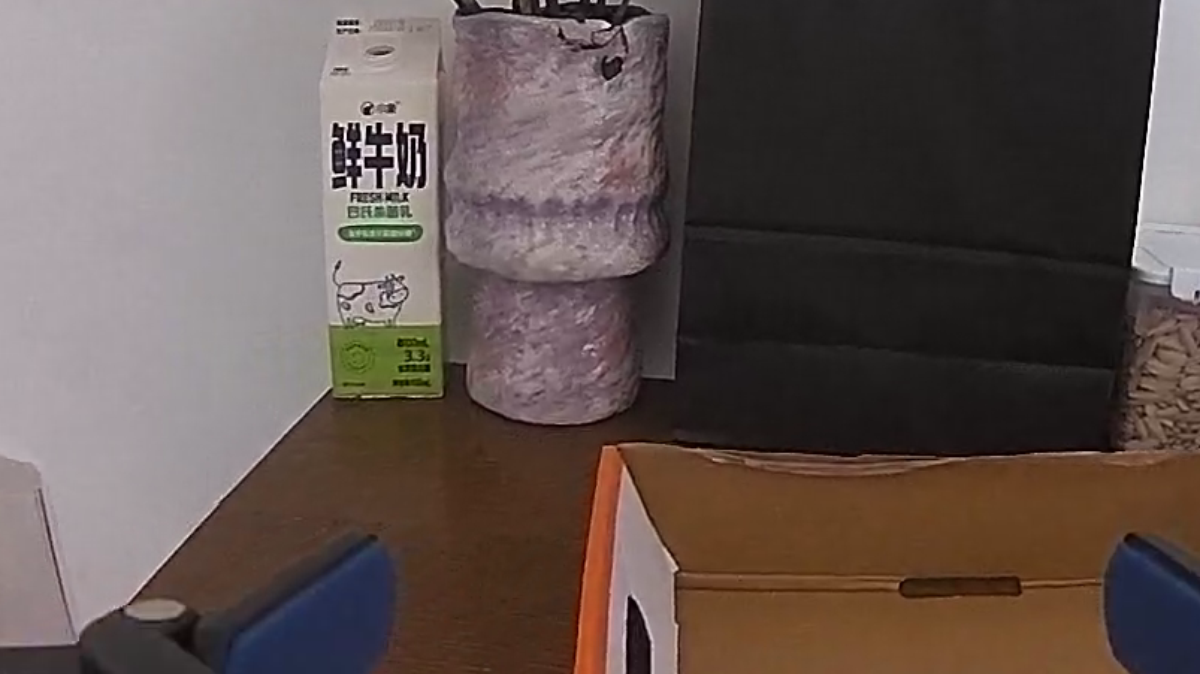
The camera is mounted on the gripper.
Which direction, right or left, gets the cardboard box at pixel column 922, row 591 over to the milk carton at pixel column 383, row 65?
Left
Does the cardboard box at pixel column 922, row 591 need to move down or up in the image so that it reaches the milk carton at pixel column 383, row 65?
Up
